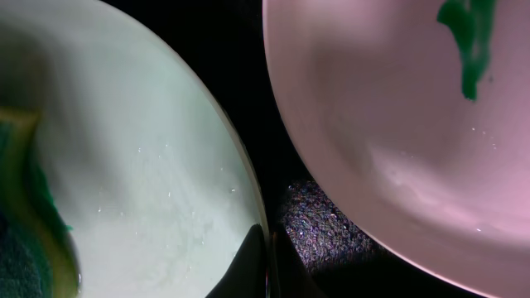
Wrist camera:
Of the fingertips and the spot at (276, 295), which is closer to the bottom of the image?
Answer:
The spot at (276, 295) is closer to the bottom edge than the fingertips.
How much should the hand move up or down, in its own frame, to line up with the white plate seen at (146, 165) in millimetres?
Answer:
A correction of 14 mm up.
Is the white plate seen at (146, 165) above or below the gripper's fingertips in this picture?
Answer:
In the picture, the white plate seen at (146, 165) is above the gripper's fingertips.
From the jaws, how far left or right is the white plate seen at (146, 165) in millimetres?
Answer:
Roughly 52 mm left.
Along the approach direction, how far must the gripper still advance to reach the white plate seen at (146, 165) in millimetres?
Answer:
About 33 mm along the axis.
